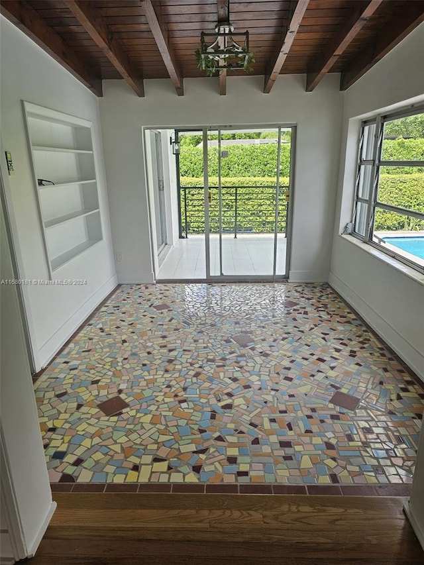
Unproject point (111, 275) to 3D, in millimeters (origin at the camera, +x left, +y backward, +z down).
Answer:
(1321, -4832, -87)

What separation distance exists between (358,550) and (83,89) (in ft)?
14.6

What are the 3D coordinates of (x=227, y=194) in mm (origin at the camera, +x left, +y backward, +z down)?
(-205, -4824, -1158)

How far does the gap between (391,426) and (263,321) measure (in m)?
1.68

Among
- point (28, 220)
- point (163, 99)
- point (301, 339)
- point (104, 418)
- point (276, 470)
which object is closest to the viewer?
point (276, 470)

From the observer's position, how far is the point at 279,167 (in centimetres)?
462

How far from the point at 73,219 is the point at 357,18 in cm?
294

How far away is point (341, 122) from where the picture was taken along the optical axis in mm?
4383

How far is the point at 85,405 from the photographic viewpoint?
97.3 inches

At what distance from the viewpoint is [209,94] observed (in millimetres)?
4359

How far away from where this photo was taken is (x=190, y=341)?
11.0 feet

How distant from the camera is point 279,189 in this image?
4750mm

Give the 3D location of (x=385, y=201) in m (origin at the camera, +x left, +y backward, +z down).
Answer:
(-1.70, -3.60, -0.79)

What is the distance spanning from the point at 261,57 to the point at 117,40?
1480 millimetres

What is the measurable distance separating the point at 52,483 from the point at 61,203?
9.03 ft

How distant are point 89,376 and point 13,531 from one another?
1.49 m

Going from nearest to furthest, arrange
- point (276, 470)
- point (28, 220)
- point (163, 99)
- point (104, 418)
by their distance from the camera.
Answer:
point (276, 470)
point (104, 418)
point (28, 220)
point (163, 99)

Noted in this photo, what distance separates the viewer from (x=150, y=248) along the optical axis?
4938 mm

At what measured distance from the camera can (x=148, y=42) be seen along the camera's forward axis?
3.35 meters

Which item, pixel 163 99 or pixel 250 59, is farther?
pixel 163 99

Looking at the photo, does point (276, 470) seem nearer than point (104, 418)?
Yes

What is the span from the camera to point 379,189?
372 cm

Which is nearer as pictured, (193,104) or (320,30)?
(320,30)
